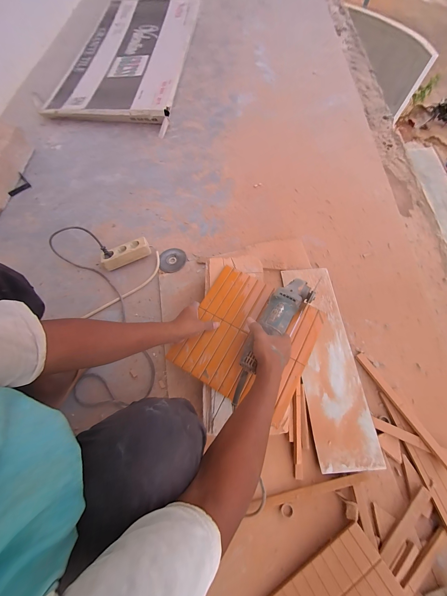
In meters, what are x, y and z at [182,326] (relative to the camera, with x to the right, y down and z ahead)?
(-0.087, 0.062, 0.467)

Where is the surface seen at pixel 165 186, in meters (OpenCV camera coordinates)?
(-0.244, -0.465, 0.908)

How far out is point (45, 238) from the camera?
2.574ft

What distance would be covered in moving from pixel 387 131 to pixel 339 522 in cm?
152.9

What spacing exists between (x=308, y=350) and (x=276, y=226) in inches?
19.08

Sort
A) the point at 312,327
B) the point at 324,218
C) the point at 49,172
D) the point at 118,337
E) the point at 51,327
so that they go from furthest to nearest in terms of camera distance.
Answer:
the point at 49,172
the point at 324,218
the point at 312,327
the point at 118,337
the point at 51,327

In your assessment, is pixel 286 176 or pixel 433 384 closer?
pixel 433 384

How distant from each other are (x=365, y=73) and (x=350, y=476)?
1.925 m

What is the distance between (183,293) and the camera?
0.697m

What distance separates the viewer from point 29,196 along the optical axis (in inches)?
34.37

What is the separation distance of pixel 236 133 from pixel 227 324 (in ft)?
3.323

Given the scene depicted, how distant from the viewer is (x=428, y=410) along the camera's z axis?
0.572 m

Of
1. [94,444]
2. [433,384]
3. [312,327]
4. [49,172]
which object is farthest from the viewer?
[49,172]

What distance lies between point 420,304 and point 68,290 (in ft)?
3.769

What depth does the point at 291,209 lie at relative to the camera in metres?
0.844

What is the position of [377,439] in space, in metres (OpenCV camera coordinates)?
(0.373, 0.342, 0.527)

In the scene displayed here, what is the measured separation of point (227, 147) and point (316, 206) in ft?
1.661

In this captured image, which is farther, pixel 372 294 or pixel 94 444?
pixel 372 294

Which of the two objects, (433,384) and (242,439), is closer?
(242,439)

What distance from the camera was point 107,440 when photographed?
0.270m

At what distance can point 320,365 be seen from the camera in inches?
23.80

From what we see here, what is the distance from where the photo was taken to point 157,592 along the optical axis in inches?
6.62

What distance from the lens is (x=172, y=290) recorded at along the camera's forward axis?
27.85 inches
